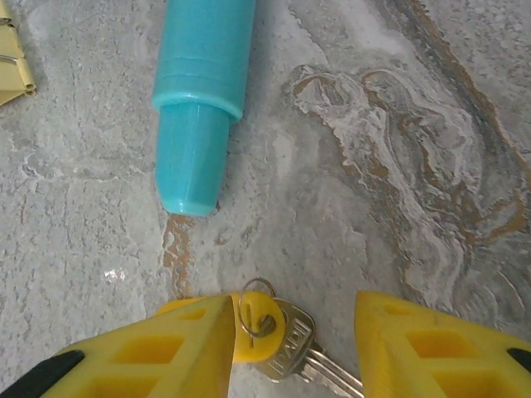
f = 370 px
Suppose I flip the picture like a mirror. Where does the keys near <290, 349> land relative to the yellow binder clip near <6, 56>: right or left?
left

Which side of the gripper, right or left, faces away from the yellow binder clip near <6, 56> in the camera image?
right

